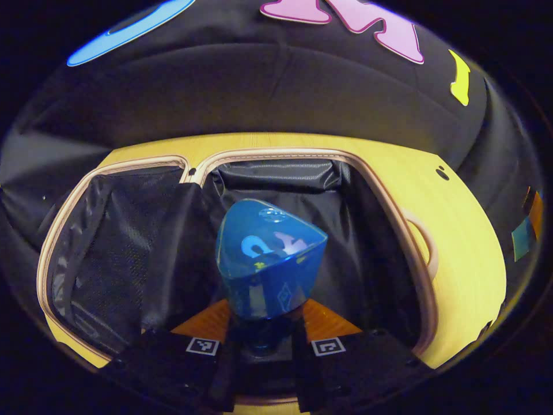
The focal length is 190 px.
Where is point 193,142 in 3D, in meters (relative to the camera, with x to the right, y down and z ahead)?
(-0.189, -0.173, 0.373)

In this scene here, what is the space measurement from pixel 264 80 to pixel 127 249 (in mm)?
380

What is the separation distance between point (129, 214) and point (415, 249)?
0.364 m

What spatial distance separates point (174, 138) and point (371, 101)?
477 millimetres

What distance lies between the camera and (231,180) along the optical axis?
0.257 metres

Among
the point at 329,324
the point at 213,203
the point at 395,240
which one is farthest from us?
the point at 213,203

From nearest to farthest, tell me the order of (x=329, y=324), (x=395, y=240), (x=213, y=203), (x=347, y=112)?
(x=329, y=324) < (x=395, y=240) < (x=213, y=203) < (x=347, y=112)

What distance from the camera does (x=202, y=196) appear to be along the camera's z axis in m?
0.211

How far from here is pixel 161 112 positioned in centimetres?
28.2

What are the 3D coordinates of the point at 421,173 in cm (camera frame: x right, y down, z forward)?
(40.5, -11.1, 38.6)

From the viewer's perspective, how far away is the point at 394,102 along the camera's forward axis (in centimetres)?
29.4

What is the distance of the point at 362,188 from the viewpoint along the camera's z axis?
240mm

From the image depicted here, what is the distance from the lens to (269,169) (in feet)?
0.849

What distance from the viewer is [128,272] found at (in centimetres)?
16.3

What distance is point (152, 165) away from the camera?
240 mm

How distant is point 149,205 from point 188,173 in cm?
8.2

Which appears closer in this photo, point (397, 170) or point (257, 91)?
point (257, 91)

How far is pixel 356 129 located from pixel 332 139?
0.073 metres

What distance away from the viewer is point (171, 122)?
320 mm

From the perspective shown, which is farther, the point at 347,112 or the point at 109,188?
the point at 347,112

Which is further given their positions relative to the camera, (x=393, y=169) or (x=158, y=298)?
(x=393, y=169)

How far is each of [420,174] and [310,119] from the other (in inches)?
13.27

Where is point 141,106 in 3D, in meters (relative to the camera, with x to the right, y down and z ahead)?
(-0.272, -0.241, 0.246)
